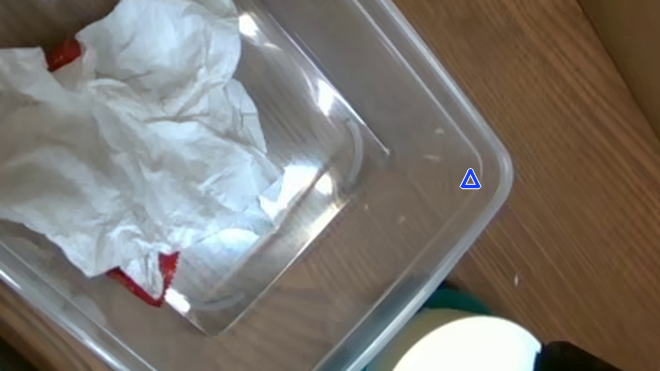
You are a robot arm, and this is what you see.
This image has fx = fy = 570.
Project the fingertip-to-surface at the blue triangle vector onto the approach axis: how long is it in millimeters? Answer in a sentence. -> That'd be 172 mm.
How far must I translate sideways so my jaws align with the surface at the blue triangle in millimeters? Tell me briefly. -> 99 mm right.
